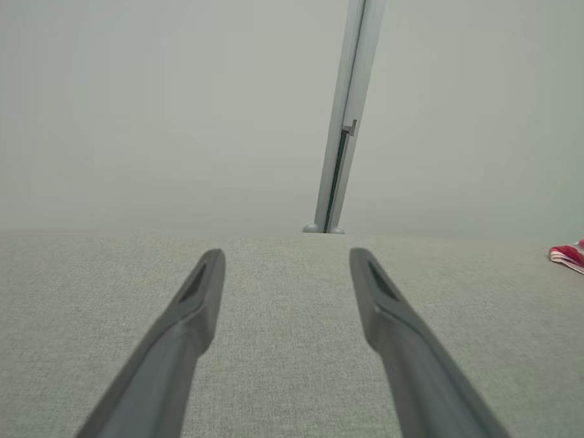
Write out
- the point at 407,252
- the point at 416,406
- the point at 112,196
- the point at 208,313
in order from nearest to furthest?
the point at 416,406 → the point at 208,313 → the point at 407,252 → the point at 112,196

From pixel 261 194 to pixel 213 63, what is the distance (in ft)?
0.955

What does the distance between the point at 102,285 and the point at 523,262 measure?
1.803 ft

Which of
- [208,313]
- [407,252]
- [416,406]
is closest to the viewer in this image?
[416,406]

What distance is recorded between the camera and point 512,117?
737 mm

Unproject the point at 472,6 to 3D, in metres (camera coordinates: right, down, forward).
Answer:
(0.364, -0.428, 0.634)

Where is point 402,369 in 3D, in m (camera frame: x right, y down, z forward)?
(0.024, 0.032, 0.065)

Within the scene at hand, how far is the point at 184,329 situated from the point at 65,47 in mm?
745

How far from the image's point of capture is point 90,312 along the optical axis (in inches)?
10.40

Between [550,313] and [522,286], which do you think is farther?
[522,286]

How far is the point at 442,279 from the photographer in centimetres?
37.4

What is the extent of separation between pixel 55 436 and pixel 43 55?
27.19 inches

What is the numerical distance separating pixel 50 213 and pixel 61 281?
54.1 centimetres

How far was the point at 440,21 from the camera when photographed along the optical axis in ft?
2.103

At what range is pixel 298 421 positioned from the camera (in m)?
0.194

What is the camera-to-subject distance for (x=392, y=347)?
0.071m

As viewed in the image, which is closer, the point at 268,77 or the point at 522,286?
the point at 522,286

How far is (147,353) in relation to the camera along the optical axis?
2.52 inches

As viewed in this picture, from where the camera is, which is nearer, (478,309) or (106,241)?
(478,309)

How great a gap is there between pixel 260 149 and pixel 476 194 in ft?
1.861

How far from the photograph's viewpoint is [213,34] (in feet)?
2.020

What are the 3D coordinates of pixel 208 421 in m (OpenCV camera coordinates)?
(-0.052, 0.127, 0.189)

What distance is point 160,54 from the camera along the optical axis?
619mm
